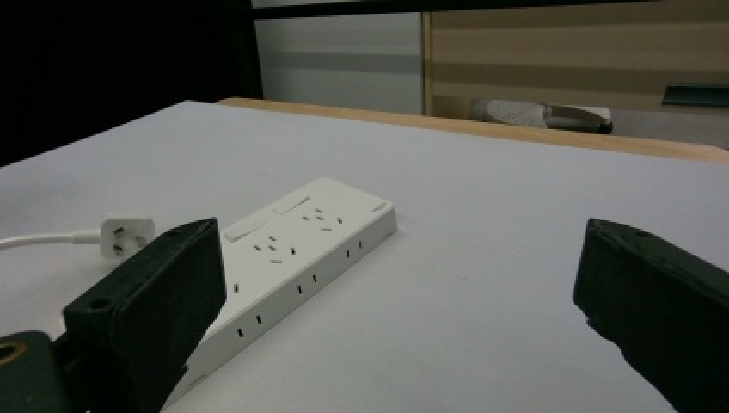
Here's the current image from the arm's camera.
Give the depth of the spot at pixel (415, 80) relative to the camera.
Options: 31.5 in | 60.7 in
60.7 in

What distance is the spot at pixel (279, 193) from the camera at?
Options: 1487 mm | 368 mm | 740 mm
368 mm

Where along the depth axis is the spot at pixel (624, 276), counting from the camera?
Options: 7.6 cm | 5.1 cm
7.6 cm

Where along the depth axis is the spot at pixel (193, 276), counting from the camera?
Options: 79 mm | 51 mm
79 mm

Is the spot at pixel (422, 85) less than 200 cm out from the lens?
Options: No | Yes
Yes

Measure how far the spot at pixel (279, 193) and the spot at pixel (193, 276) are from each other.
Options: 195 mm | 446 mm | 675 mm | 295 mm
295 mm

